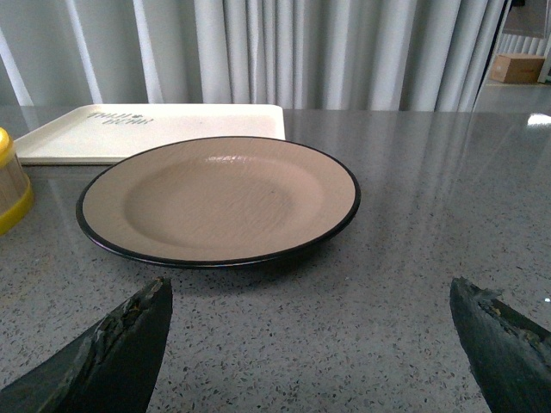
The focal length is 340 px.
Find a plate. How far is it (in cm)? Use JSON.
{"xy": [226, 201], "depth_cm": 31.8}
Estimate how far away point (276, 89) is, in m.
0.68
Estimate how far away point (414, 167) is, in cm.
44.2
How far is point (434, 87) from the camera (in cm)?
67.0
